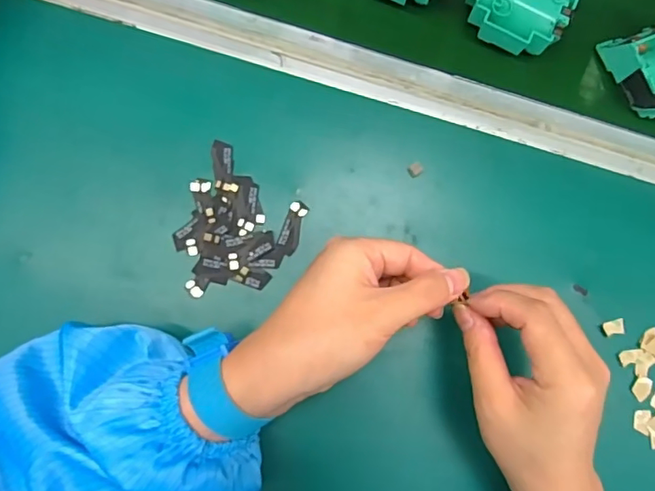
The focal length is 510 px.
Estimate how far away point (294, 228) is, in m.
0.359
